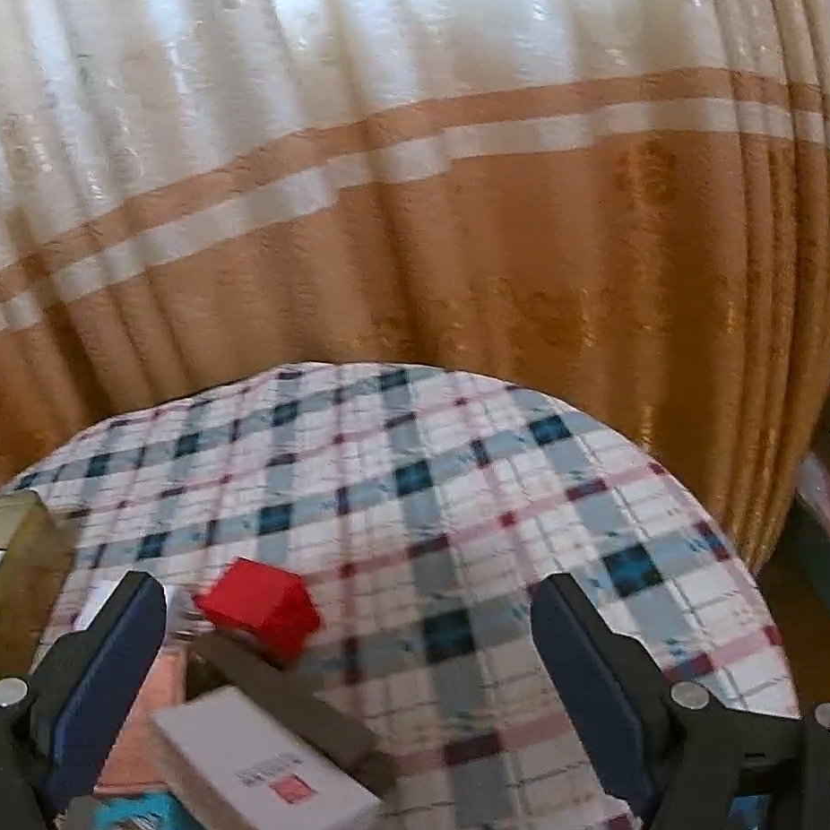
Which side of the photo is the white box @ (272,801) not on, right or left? right
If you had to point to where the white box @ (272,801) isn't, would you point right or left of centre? right
